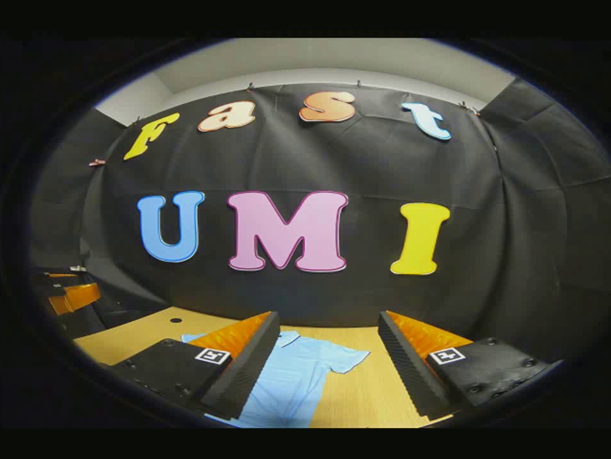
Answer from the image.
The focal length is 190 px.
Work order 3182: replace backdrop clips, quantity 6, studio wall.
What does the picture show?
A fisheye view of two gripper fingers over a wooden table with a garment on it, in front of a black backdrop with colorful letters.
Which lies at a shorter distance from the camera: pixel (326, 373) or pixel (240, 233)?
pixel (326, 373)
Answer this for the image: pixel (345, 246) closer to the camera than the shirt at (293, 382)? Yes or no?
no
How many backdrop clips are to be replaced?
The work order calls for 6 backdrop clips.
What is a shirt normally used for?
Wearing on the upper body.
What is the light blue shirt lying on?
The wooden table.
